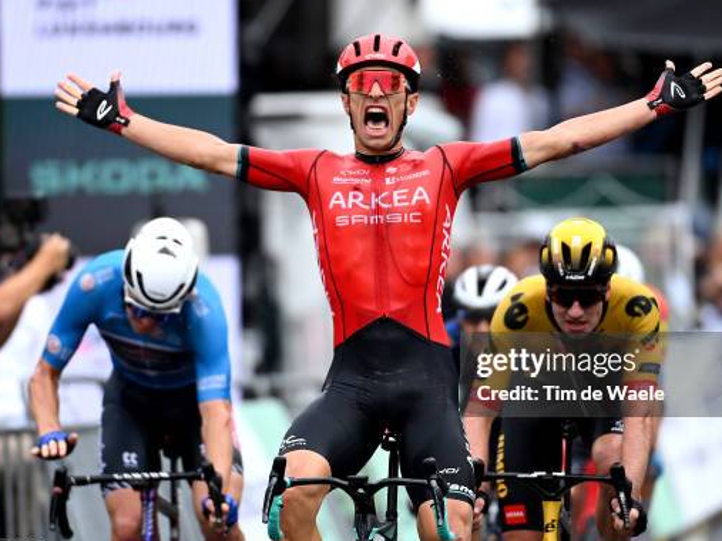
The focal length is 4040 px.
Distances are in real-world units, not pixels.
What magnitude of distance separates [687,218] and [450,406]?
64.1 ft

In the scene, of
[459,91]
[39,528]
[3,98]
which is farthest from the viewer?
[459,91]

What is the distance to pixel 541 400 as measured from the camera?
19.9 m

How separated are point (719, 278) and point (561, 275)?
18.5 meters

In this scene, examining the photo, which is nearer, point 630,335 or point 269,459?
point 630,335

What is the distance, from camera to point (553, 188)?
121ft

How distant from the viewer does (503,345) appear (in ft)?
65.3

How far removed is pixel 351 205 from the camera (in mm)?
18517

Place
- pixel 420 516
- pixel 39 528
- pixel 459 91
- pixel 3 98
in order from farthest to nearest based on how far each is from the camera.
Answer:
pixel 459 91, pixel 3 98, pixel 39 528, pixel 420 516

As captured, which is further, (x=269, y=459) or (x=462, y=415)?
(x=269, y=459)

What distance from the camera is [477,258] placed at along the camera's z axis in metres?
33.6

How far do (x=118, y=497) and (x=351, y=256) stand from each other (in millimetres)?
2548

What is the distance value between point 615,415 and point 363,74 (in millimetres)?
2601

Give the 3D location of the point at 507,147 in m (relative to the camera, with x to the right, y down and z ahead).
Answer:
(0.68, -0.57, 18.69)

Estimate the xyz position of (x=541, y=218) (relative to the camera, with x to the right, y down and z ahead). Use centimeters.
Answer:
(164, -47, 3662)

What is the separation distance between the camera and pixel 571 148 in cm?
1868

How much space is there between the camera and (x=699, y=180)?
132 feet

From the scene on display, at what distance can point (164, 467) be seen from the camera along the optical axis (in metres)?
24.0

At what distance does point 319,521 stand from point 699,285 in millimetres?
10921

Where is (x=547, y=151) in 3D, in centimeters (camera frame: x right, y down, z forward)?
(86, -55, 1867)

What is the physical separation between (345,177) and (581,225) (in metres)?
1.42

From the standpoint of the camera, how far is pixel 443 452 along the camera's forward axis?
1797 cm

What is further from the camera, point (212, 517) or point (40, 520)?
point (40, 520)
